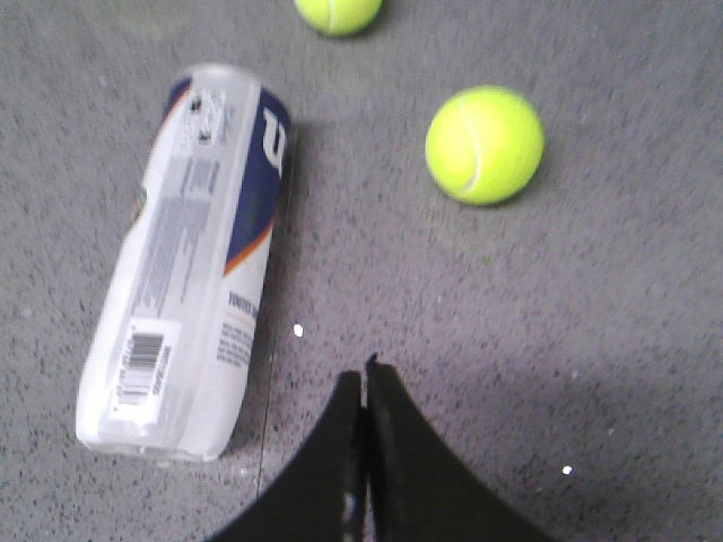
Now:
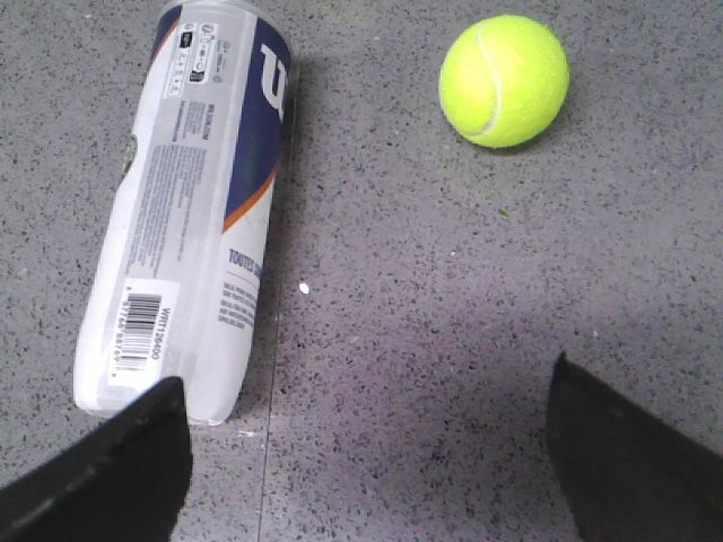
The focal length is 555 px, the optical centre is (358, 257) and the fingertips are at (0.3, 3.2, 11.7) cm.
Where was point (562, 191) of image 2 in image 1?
[540, 243]
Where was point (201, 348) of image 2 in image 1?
[199, 385]
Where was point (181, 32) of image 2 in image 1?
[191, 98]
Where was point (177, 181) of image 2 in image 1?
[183, 230]
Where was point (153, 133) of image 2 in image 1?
[162, 187]
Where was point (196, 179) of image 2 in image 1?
[200, 228]
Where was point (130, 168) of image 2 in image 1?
[139, 218]
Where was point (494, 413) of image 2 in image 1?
[479, 450]
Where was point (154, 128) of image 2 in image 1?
[163, 182]
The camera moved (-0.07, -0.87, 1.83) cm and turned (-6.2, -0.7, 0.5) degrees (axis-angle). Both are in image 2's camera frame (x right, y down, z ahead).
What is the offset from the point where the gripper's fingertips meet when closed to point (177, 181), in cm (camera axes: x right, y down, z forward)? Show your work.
Same point in image 1: (183, 230)
Lens distortion: small
Without the rotation = (183, 230) rotated by (6.2, 0.7, -0.5) degrees = (188, 171)
Shift in x = 188 - 177 = 11 px
Pixels from centre = 188 - 358 = -170 px
Depth = (focal length · move right - pixels from centre · move ahead) / shift = (555 · (-0.07) - (-170) · 1.83) / 11 = (-38.85 - (-311.1)) / 11 = 272.25 / 11 = 24.8 cm
Right of the camera = (x - centre x) · depth / focal length = (177 - 358) · 24.8 / 555 = -8.1 cm
Down from the camera = (y - centre y) · depth / focal length = (181 - 257) · 24.8 / 555 = -3.4 cm
Offset = (right, down, depth) - fingertips = (-8.1, -3.4, 24.8) - (0.3, 3.2, 11.7) = (-8.4, -6.6, 13.1) cm
Would closing now pinch that exact spot? no
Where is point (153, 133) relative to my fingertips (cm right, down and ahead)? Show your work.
Same point in image 1: (162, 187)
Lens distortion: small
Without the rotation = (162, 187) rotated by (6.2, 0.7, -0.5) degrees = (165, 127)
Shift in x = 165 - 153 = 12 px
Pixels from centre = 165 - 358 = -193 px
Depth = (focal length · move right - pixels from centre · move ahead) / shift = (555 · (-0.07) - (-193) · 1.83) / 12 = (-38.85 - (-353.19)) / 12 = 314.34 / 12 = 26.2 cm
Right of the camera = (x - centre x) · depth / focal length = (153 - 358) · 26.2 / 555 = -9.7 cm
Down from the camera = (y - centre y) · depth / focal length = (133 - 257) · 26.2 / 555 = -5.9 cm
Offset = (right, down, depth) - fingertips = (-9.7, -5.9, 26.2) - (0.3, 3.2, 11.7) = (-10.0, -9.1, 14.5) cm
Would closing now pinch that exact spot? no
